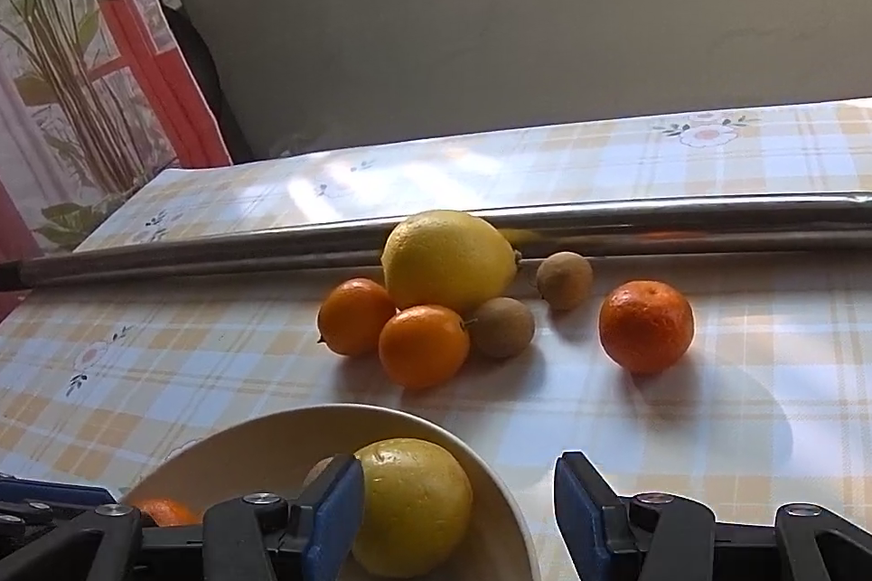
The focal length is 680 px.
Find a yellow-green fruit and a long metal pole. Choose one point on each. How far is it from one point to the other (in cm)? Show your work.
Yellow-green fruit: at (451, 259), depth ≈ 30.4 cm
Long metal pole: at (802, 219), depth ≈ 28.4 cm
Offset across the image ≈ 16.4 cm
Depth offset = 30.4 − 28.4 = 2.0 cm
Total distance = √(offset across the image² + depth offset²) = √(16.4² + 2.0²) = 16.5 cm
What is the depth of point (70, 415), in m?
0.38
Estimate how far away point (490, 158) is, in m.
0.48
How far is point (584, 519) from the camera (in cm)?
10.5
